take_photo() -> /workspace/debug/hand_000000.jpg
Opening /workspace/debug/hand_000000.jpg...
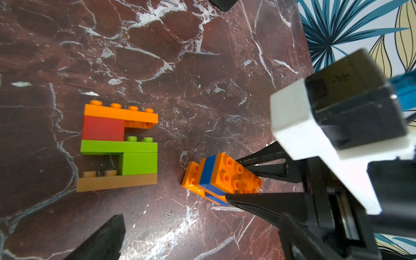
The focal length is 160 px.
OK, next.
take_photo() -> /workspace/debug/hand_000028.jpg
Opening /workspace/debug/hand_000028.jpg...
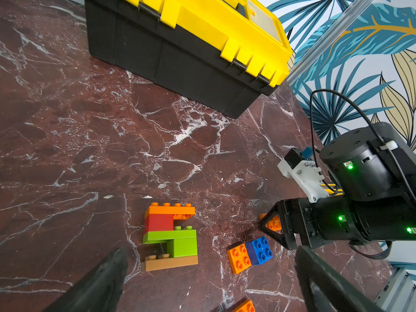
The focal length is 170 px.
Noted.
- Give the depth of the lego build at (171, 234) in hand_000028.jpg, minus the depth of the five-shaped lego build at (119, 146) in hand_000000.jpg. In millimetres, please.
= 81
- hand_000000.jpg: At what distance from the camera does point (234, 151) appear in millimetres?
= 272
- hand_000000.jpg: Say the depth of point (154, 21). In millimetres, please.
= 221
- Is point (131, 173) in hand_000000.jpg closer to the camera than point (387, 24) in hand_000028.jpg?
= Yes
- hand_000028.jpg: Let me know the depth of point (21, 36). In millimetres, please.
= 278
